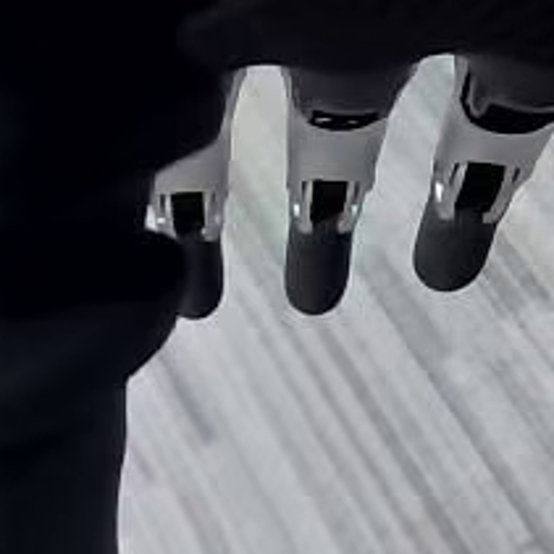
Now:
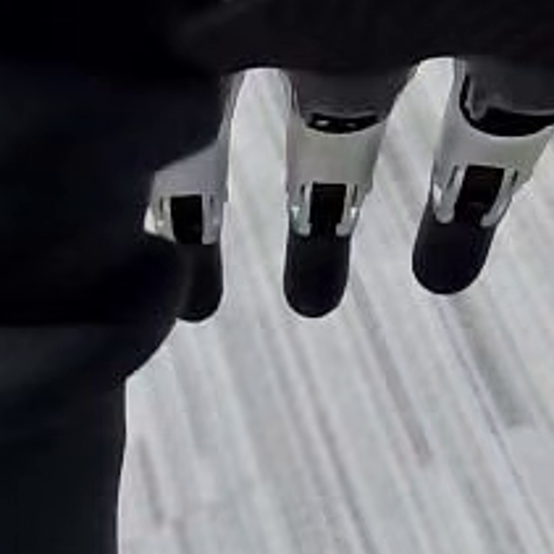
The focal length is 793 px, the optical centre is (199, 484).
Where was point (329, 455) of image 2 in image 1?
hidden
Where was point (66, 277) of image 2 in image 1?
on the gripper
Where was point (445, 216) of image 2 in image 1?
on the gripper
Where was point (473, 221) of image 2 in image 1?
on the gripper
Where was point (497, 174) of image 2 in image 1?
on the gripper
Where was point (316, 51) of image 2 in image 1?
on the gripper
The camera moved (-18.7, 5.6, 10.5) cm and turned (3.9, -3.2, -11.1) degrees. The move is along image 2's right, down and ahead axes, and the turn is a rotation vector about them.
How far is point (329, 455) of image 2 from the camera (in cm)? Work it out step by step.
Same point in image 1: hidden, so can't triangulate
Estimated depth ≈ 69.2 cm
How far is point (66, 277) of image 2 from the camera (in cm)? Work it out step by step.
Same point in image 1: it moves with the camera, so can't triangulate
Estimated depth ≈ 5.0 cm
